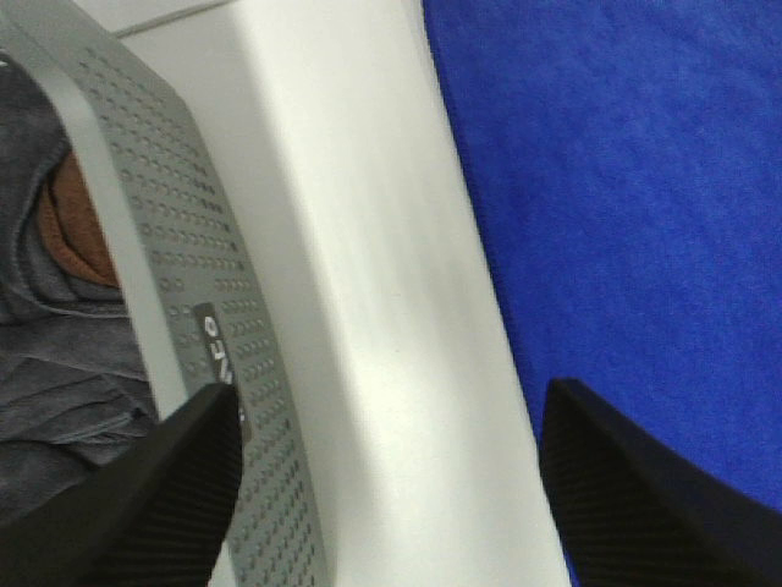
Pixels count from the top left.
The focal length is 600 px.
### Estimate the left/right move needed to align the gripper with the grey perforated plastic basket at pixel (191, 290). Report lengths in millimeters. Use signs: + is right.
-70

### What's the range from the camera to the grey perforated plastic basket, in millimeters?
219

